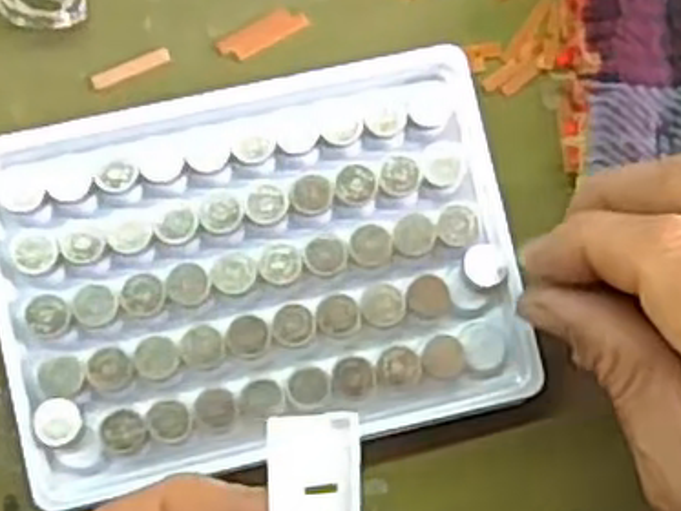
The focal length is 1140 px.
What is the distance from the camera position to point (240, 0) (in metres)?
0.316

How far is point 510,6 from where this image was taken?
318mm

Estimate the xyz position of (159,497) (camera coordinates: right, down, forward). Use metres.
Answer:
(-0.041, 0.054, 0.258)

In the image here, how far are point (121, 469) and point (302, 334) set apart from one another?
57mm

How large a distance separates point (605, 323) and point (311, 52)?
0.115 metres

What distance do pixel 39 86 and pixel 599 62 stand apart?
150 millimetres

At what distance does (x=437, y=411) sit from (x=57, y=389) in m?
0.095

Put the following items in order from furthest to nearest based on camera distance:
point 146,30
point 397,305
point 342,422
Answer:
1. point 146,30
2. point 397,305
3. point 342,422

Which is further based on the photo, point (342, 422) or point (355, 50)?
point (355, 50)

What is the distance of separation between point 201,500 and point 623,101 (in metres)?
0.149

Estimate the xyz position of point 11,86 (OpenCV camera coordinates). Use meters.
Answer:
(-0.087, -0.045, 0.309)

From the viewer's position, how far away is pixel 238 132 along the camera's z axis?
11.68 inches

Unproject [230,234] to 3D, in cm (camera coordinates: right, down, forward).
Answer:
(-2.8, -0.5, 29.4)

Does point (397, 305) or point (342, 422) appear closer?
point (342, 422)

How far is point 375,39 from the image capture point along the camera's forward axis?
317mm

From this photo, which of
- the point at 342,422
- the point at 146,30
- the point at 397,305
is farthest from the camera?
the point at 146,30

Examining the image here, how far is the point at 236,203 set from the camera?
289 millimetres

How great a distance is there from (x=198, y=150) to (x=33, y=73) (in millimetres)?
54

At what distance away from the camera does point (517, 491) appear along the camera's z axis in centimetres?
30.3

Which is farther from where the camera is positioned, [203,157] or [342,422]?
[203,157]

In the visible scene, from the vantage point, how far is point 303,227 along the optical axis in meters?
0.296

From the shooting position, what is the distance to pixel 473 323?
0.296 m

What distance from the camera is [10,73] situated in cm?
31.0
